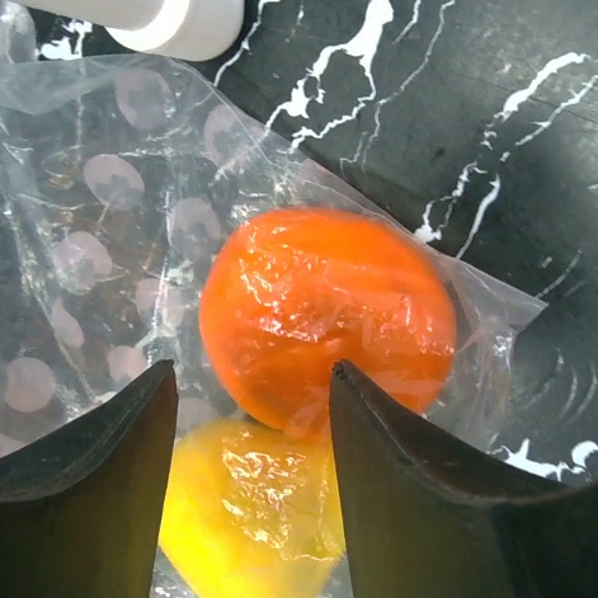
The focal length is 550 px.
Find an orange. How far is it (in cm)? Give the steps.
Pixel: (323, 293)
Edges: (204, 343), (444, 289)
Apparent size = √((444 - 204)² + (343 - 289)²) = 246 px
Actual size ≈ 8.0 cm
Depth = focal length × actual size / apparent size = 550 × 8.0 / 246 = 17.9 cm
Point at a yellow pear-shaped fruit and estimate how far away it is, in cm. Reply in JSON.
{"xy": [252, 524], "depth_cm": 19.2}
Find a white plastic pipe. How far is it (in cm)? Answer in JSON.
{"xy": [180, 23], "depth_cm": 15.8}
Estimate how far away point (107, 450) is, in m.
0.086
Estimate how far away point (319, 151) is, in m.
0.198
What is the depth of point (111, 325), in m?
0.259
